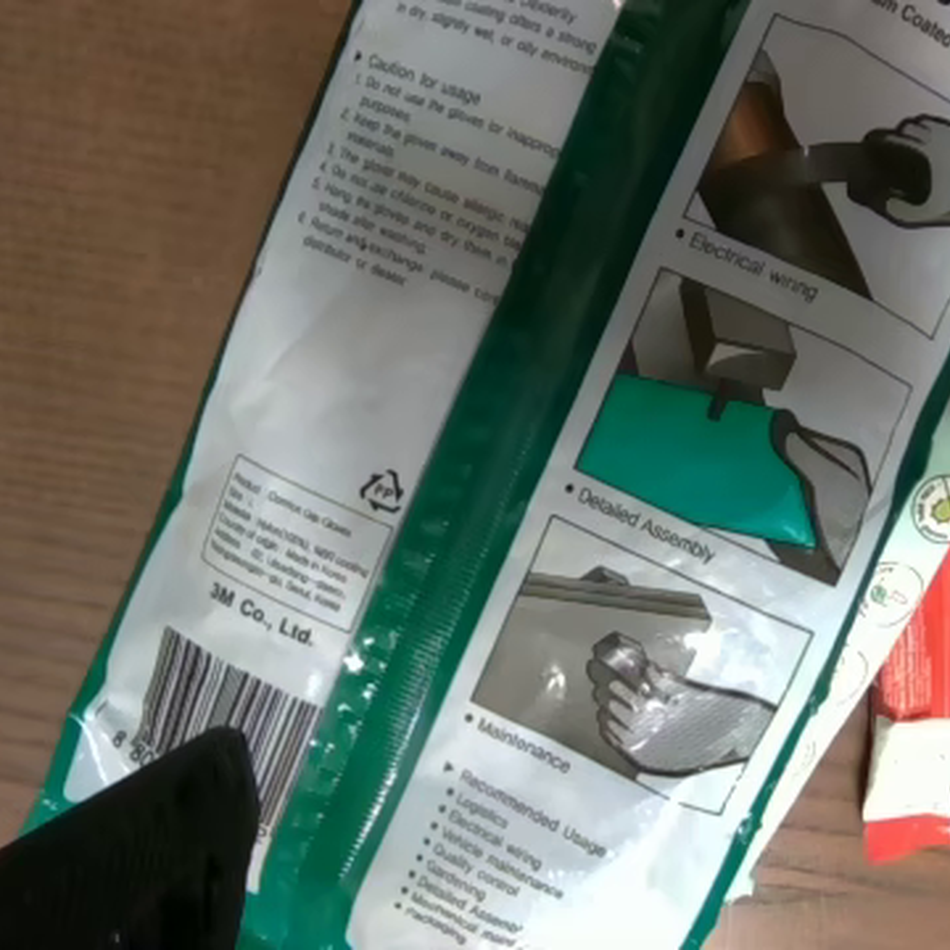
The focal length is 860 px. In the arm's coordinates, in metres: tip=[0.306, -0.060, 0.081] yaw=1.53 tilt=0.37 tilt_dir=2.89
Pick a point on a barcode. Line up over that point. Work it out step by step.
Barcode: at (204, 695)
Going straight down, the gripper lands at: (568, 641)
Gap right in the image ≈ -0.068 m
Gap up in the image ≈ -0.015 m
Image right, in the arm's axes = (cos(yaw), sin(yaw)) = (cos(1.53), sin(1.53)) = (0.041, 0.999)
Image up, in the arm's axes = (-sin(yaw), cos(yaw)) = (-0.999, 0.041)
Move = gap right × image right + gap up × image up = -0.068 × (0.041, 0.999) + (-0.015) × (-0.999, 0.041) = (0.012, -0.069) m
Goal = tip + move = (0.306, -0.060) + (0.012, -0.069) = (0.318, -0.129) m
Length of the move = √(0.012² + (-0.069)²) = 0.070 m
Lined up before moving (within 0.02 m)? 0.070 ≥ 0.02, so no
